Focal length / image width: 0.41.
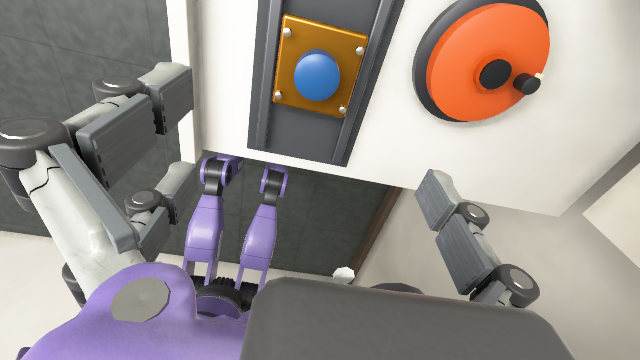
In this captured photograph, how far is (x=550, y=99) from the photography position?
1.156 feet

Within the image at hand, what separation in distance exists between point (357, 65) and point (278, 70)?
8.7 cm

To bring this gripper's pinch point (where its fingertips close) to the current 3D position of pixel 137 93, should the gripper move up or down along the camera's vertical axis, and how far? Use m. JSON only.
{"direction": "up", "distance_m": 0.019}

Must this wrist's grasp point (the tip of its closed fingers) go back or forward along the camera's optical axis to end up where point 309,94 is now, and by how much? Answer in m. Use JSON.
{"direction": "forward", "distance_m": 0.138}

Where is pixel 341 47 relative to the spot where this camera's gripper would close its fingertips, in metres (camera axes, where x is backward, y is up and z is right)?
(-0.133, 0.128, 0.026)

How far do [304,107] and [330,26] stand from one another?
0.296 ft

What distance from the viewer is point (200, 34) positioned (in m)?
0.310

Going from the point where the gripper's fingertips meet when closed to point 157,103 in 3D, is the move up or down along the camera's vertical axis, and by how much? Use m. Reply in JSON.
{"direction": "up", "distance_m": 0.018}

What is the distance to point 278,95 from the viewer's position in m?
0.309

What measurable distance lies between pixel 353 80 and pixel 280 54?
0.277 ft

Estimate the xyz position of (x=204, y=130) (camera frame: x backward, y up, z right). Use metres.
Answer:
(-0.383, 0.069, -0.162)

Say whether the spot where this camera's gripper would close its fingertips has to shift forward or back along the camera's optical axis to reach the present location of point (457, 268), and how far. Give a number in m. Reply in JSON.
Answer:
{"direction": "back", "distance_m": 0.035}

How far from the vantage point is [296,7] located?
0.950 ft

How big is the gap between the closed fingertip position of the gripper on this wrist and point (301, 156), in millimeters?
252

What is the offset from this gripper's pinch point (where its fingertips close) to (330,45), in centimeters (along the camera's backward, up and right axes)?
(-13.2, 13.0, 1.4)

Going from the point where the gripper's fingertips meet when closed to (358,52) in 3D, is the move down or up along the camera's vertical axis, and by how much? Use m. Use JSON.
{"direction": "up", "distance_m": 0.120}

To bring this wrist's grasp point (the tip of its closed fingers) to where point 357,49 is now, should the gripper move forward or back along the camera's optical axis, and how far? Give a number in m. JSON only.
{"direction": "forward", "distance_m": 0.127}

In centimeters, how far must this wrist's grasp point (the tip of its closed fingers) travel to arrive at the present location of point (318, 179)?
142.5

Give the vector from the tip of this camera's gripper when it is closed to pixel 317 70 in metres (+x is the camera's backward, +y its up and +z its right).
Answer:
(-0.123, 0.100, 0.001)

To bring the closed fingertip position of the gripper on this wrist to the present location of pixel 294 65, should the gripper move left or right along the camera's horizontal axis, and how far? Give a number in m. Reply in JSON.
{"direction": "left", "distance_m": 0.025}
